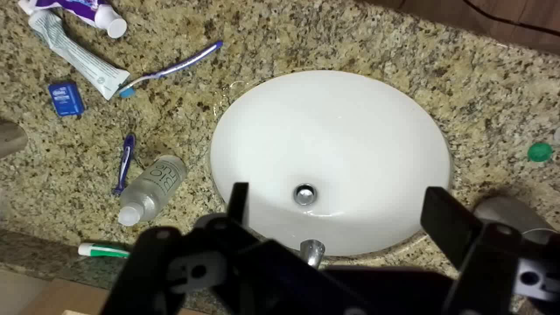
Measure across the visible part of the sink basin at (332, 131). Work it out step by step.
Actual span ≈ 40.4 cm
Edges: (211, 138), (450, 186)
Apparent span = √((450 - 211)² + (186 - 138)²) = 244 px
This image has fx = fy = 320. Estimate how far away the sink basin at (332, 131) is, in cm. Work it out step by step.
Distance = focal length × actual span / apparent span = 320 × 40.4 / 244 = 53.0 cm
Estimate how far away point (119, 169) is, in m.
0.581
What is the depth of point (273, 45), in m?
0.474
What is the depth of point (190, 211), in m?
0.601
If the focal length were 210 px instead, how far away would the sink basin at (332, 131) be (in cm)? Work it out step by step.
Distance = focal length × actual span / apparent span = 210 × 40.4 / 244 = 34.8 cm
